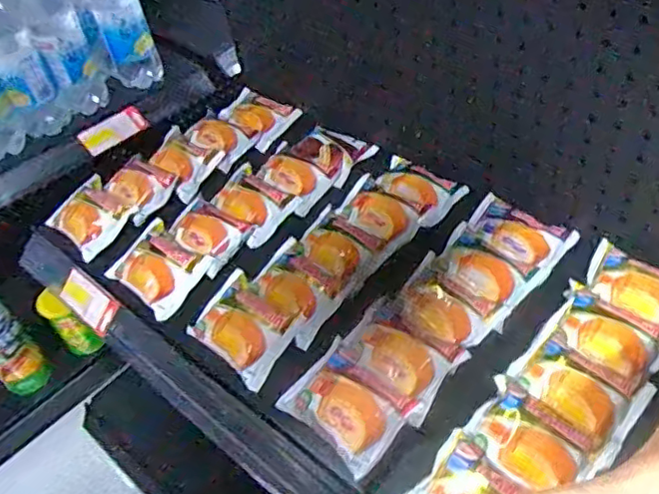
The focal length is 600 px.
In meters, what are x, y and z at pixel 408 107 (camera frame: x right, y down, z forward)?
(0.097, -0.168, 0.698)

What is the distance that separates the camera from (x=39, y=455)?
96.7 centimetres

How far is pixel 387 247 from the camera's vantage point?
0.60 metres

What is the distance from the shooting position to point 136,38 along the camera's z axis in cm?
86.8

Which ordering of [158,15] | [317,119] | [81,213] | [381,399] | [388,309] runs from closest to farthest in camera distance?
1. [381,399]
2. [388,309]
3. [81,213]
4. [317,119]
5. [158,15]

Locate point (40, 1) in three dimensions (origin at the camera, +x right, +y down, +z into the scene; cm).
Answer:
(-36.0, -31.2, 77.5)

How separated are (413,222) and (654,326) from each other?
0.25m

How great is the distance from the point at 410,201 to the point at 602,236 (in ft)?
0.66

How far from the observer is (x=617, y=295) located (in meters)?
0.52

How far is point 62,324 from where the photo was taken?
0.91m

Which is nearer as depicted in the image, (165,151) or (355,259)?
(355,259)

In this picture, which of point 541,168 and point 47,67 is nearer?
point 541,168

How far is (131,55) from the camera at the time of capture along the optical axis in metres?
0.87

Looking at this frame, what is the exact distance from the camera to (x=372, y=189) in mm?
660

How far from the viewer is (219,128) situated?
0.78 m

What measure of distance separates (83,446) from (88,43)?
61.2 centimetres

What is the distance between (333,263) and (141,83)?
19.54 inches

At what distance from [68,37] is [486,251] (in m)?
0.60

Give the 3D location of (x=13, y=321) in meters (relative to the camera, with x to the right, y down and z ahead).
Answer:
(-0.425, 0.099, 0.869)

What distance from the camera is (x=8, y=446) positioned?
0.94 metres

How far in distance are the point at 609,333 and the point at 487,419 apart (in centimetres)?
13.2

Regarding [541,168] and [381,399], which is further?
[541,168]

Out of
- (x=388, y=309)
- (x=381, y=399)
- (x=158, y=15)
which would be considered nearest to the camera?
(x=381, y=399)
